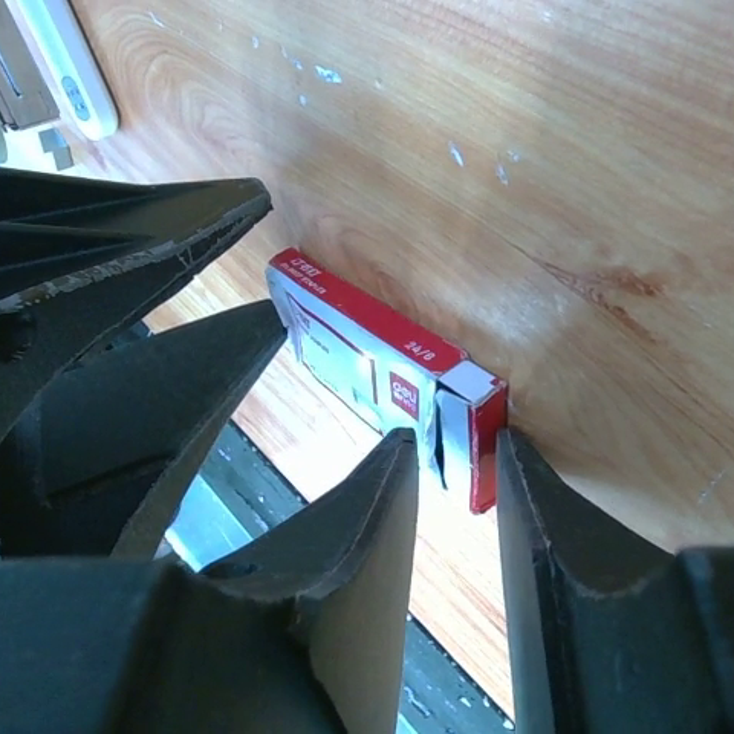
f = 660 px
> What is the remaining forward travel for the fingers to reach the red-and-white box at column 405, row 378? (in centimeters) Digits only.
1.1
